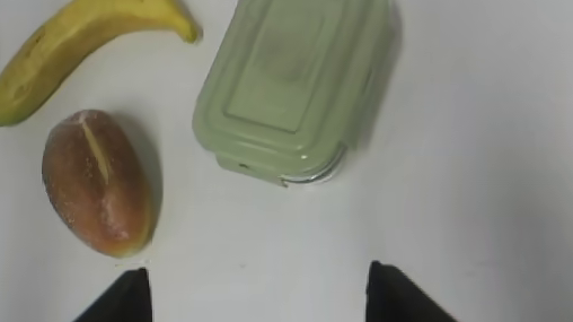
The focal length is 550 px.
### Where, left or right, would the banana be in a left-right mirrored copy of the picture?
Right.

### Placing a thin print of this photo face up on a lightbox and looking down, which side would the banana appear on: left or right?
Left.

